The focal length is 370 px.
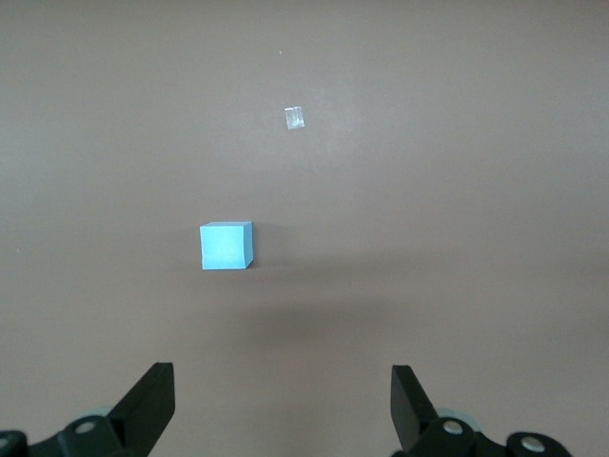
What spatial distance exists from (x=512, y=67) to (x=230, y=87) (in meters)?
0.398

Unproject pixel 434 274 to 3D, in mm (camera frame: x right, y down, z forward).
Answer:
(194, 64, 564)

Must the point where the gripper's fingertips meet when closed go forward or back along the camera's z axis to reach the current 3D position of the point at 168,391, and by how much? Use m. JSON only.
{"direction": "back", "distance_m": 0.018}

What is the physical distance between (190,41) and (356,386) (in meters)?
0.579

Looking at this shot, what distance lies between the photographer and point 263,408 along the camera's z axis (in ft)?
1.996

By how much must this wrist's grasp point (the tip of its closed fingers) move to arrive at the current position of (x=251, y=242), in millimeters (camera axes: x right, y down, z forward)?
(-73, -48, 391)

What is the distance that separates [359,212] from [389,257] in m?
0.083

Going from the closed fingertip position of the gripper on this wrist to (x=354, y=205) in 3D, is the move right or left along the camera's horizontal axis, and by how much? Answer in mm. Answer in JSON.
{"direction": "right", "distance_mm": 80}

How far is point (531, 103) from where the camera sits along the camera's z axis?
0.519 m

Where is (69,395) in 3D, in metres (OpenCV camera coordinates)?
(-0.398, 0.273, 0.613)

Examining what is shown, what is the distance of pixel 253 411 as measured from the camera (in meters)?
0.610

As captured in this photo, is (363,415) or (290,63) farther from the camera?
(363,415)

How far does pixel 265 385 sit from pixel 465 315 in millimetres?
338

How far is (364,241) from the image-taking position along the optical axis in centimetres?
55.8

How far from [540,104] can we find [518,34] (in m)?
0.101

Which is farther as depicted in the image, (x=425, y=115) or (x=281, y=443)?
(x=281, y=443)

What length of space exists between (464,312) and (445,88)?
1.107 ft

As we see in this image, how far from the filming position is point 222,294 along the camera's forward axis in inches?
22.76

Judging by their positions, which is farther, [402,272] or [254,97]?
[402,272]

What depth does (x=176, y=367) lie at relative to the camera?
59.9 cm

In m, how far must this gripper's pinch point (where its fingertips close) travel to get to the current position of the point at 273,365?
0.459

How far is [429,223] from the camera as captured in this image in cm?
55.1

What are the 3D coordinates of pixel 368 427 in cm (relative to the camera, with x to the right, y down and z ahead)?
(10.2, 32.3, 60.9)

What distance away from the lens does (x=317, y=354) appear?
1.936ft

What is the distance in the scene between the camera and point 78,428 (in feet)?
0.335
